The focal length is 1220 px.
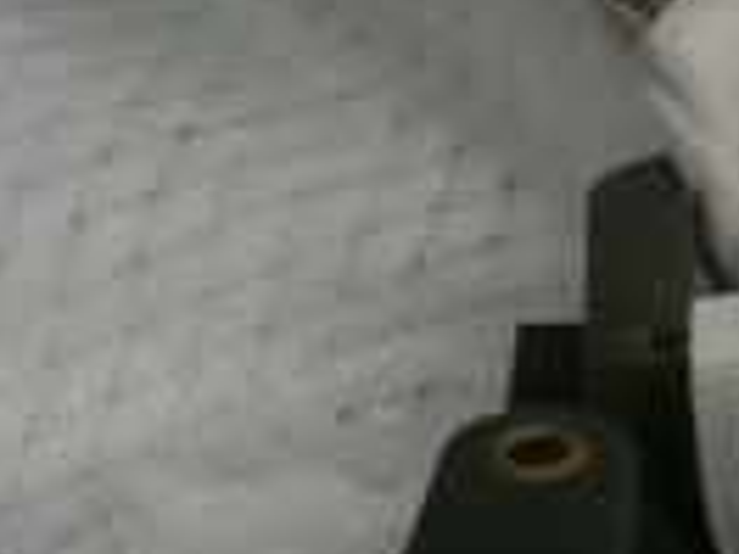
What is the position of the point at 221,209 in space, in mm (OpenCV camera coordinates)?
(-13, -6, 117)

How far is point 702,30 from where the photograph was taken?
0.100 meters

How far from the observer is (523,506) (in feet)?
0.209

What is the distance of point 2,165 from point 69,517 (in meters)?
0.034

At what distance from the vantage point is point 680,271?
8.0cm

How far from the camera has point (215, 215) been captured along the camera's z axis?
11.7 centimetres

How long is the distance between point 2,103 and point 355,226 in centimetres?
3.5

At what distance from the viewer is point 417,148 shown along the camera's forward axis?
0.397ft

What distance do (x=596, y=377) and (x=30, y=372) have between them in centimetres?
5.5

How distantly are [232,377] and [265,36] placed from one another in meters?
0.037

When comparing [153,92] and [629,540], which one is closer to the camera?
[629,540]

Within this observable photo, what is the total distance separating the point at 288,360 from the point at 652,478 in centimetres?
4.5

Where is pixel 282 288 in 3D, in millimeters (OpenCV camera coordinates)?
(-7, 1, 114)

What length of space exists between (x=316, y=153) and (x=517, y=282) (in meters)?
0.024

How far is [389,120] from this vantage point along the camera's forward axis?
4.83 inches

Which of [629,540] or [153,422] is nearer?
[629,540]

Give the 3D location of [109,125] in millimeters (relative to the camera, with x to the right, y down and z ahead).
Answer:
(-24, -14, 122)

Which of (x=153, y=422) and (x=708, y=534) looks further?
(x=153, y=422)

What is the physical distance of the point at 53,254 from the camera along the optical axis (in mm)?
115

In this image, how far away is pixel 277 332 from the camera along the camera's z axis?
112 mm

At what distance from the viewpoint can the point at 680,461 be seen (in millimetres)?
72
